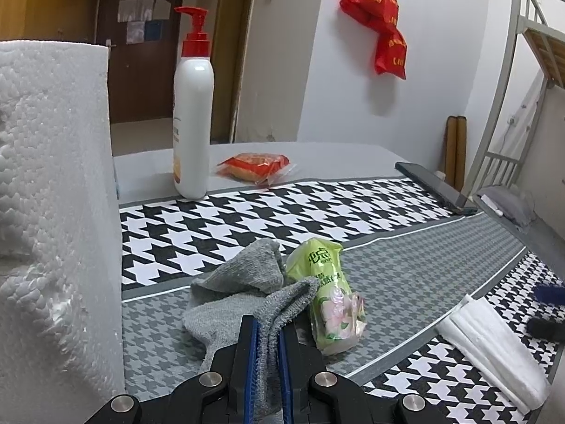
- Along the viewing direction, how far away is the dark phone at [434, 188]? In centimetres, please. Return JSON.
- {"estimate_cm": 40.6}
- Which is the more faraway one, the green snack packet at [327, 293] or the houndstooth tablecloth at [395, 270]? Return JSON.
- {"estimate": "houndstooth tablecloth"}
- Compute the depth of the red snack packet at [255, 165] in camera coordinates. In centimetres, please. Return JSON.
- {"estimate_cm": 33.5}
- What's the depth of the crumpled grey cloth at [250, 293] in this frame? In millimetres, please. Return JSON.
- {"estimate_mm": 168}
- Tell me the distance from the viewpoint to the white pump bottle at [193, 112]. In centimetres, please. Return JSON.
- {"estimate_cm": 23.6}
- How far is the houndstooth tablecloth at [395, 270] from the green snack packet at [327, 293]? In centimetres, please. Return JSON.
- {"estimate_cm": 11.5}
